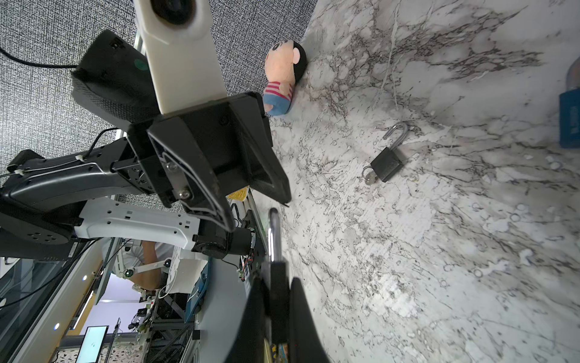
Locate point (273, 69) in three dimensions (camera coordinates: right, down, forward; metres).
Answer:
(-0.020, -0.245, 0.508)

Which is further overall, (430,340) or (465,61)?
(465,61)

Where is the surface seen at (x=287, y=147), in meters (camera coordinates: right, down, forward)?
(0.013, -0.062, 0.504)

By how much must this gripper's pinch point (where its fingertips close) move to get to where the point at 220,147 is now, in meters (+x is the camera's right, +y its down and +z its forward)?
(-0.045, -0.070, 0.059)

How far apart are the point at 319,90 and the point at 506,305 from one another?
1.312 ft

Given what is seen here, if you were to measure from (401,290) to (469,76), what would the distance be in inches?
8.20

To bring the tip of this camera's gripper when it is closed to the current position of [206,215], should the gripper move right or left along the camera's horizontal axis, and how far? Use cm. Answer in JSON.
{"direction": "left", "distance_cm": 5.1}

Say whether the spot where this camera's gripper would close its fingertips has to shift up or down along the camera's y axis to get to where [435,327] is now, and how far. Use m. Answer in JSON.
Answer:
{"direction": "down", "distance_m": 0.071}

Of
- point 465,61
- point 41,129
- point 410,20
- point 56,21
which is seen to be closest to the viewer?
point 465,61

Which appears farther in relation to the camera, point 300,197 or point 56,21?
point 56,21

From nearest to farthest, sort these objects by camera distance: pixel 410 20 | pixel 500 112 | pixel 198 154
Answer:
pixel 198 154, pixel 500 112, pixel 410 20

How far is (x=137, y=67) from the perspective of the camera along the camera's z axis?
174mm

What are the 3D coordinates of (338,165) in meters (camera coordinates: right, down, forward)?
(0.092, -0.013, 0.327)

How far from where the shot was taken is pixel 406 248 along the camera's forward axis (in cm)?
20.7

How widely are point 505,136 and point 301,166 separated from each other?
0.296 m

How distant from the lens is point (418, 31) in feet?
0.856

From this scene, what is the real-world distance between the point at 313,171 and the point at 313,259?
0.145 meters

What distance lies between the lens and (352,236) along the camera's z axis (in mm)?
268

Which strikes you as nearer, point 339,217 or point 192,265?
point 339,217

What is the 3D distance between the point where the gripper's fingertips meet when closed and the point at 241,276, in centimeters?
46.5

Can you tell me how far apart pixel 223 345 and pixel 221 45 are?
2.570 feet

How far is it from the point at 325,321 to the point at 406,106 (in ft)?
0.915

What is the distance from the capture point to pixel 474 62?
19.7 centimetres

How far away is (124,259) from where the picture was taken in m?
0.901

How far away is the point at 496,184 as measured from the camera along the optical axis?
16.2cm

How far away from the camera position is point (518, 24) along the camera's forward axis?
175mm

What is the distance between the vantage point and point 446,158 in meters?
0.197
